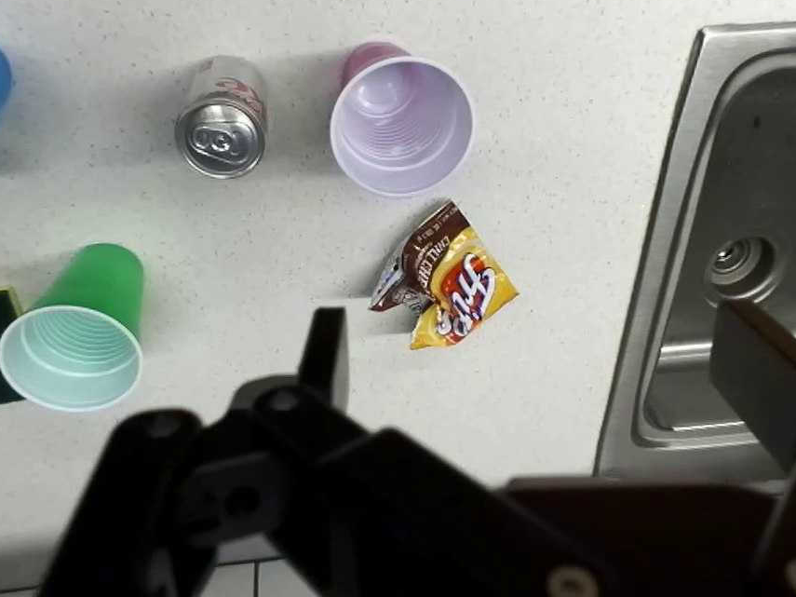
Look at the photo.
**Question:** What's the grasp width for the green cup? Give it in centimeters. Round it.
**Answer:** 12 centimeters

**Question:** What's the grasp width for the silver soda can? Give it in centimeters. Round it.
**Answer:** 5 centimeters

**Question:** Tell me: the silver soda can or the green cup, which is nearer the camera?
**Answer:** the silver soda can

